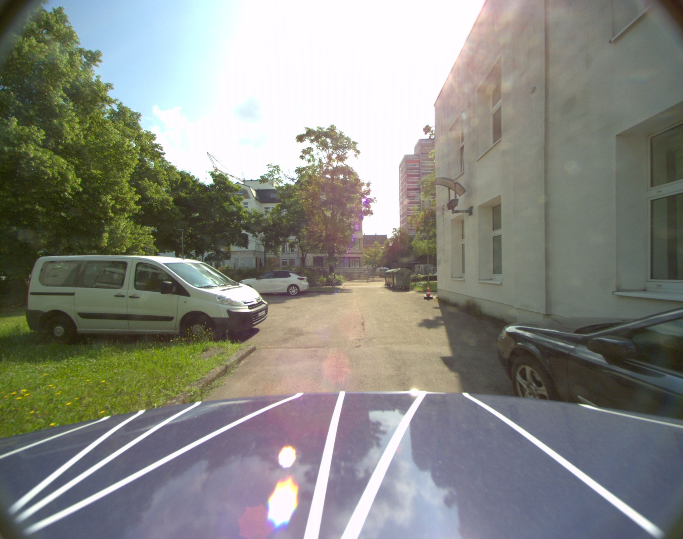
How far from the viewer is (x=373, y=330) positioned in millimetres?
6698

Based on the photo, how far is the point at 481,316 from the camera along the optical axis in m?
7.28

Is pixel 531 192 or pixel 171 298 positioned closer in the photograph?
pixel 171 298

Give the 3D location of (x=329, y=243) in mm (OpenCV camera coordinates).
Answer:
(-1162, -2433, 20306)

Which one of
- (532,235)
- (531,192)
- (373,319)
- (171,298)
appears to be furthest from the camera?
(373,319)

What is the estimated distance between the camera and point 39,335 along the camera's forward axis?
483 centimetres

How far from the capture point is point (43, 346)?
4.82 m

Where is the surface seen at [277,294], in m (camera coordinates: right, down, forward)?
(-3.56, 1.20, 13.07)

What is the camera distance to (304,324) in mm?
7174

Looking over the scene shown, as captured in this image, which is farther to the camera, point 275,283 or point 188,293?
point 275,283

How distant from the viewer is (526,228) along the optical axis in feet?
19.8

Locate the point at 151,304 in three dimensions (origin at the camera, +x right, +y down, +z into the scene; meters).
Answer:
(-3.76, 0.63, 4.71)

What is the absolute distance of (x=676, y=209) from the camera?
9.31 feet

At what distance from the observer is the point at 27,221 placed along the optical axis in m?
8.70

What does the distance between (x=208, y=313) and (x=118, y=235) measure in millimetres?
10226

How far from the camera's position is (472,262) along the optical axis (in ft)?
26.2

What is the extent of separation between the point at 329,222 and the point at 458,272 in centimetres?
1291

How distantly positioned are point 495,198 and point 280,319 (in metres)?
7.23

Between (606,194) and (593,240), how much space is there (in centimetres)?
69

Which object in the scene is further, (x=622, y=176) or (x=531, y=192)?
(x=531, y=192)

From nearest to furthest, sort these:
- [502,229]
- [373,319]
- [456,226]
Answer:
[502,229] < [373,319] < [456,226]

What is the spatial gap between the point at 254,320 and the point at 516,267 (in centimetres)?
647

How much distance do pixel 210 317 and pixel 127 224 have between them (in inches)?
499
